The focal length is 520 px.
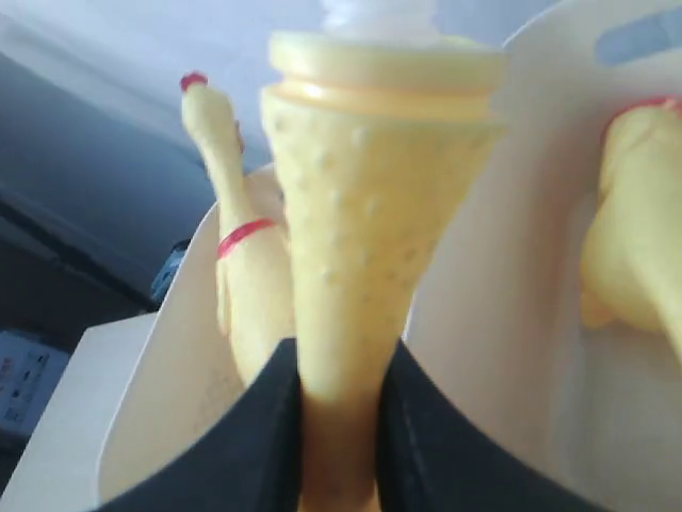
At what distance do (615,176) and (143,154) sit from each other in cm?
80.3

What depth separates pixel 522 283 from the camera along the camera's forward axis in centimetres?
30.9

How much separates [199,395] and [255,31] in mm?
323

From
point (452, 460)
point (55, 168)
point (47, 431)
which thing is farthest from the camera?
point (55, 168)

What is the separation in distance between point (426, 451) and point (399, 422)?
11 millimetres

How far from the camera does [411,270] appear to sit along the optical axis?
0.262 feet

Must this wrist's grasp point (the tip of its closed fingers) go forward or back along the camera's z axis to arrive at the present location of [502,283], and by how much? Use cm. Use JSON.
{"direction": "forward", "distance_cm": 17.3}

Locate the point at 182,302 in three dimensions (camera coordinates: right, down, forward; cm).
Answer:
(-11.8, 5.2, 39.6)

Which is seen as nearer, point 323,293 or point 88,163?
point 323,293

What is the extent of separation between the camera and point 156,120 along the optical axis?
76.0cm

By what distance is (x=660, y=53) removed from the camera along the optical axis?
296 millimetres

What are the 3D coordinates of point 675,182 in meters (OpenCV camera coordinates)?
(0.164, -0.025, 0.259)

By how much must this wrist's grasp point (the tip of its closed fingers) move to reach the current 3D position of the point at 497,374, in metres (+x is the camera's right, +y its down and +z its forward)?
(0.083, 0.042, 0.156)

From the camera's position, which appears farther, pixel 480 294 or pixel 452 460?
pixel 480 294

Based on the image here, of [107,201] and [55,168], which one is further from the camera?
[107,201]

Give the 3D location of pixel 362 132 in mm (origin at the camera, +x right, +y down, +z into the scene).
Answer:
(3, -13, 66)

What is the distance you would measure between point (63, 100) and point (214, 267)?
541 mm

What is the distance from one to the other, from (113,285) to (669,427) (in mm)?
815

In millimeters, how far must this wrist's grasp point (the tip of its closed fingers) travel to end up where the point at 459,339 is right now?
151

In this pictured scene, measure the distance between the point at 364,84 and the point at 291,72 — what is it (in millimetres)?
11

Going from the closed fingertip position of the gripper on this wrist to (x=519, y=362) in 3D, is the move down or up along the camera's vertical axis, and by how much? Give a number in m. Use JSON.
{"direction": "down", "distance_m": 0.040}

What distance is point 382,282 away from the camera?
3.11 inches

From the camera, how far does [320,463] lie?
0.312ft

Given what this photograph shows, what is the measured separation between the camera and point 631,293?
0.260 m

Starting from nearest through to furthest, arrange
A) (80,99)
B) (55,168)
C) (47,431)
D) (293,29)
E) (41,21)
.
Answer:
(293,29), (41,21), (47,431), (80,99), (55,168)

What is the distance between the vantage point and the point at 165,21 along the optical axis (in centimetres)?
51.5

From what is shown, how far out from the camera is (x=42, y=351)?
4.612 feet
